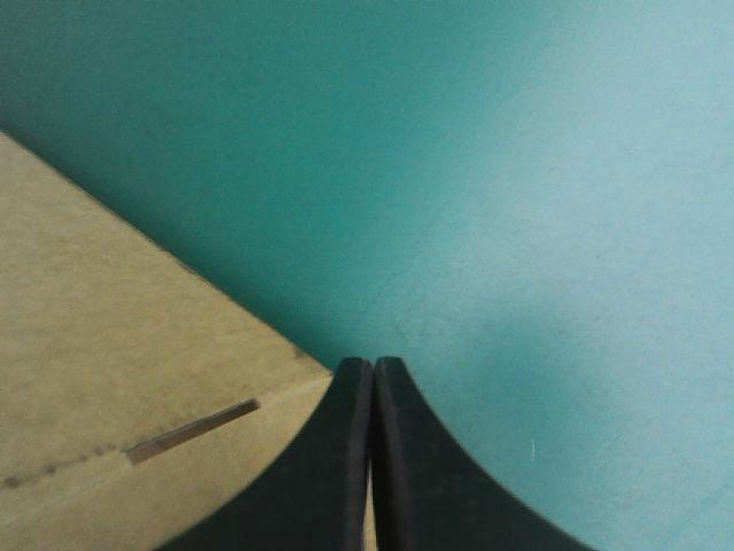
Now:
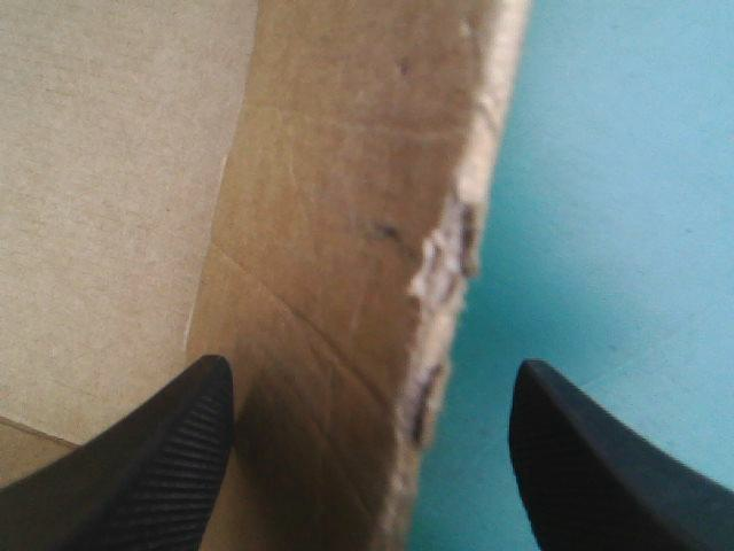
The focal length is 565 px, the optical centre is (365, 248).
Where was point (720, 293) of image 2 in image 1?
[622, 294]
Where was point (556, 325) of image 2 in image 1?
[524, 323]
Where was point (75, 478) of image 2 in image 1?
on the gripper
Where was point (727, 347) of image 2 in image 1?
[631, 328]
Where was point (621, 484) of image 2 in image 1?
on the gripper
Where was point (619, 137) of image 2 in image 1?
[550, 205]
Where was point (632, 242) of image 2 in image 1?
[565, 267]
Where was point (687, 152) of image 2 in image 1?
[590, 212]
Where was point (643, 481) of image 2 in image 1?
on the gripper
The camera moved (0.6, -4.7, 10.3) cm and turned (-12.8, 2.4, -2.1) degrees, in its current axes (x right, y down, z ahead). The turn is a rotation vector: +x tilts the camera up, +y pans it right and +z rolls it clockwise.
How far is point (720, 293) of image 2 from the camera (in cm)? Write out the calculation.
Same point in image 1: (622, 294)
Lens distortion: small
With the camera's turn undone = (622, 294) rotated by (12.8, -2.4, 2.1) degrees = (596, 176)
Shift in x = 596 - 720 = -124 px
Pixels from centre = 596 - 365 = 231 px
Depth = (focal length * move right - pixels from centre * move ahead) / shift = (565 * 0.6 - 231 * 10.3) / (-124) = (339 - 2379.3) / (-124) = -2040.3 / (-124) = 16.5 cm
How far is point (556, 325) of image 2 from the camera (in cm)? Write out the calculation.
Same point in image 1: (524, 323)
Lens distortion: small
With the camera's turn undone = (524, 323) rotated by (12.8, -2.4, 2.1) degrees = (497, 201)
Shift in y = 201 - 325 = -124 px
Pixels from centre = 201 - 248 = -47 px
Depth = (focal length * move down - pixels from centre * move ahead) / shift = (565 * (-4.7) - (-47) * 10.3) / (-124) = (-2655.5 - (-484.1)) / (-124) = -2171.4 / (-124) = 17.5 cm
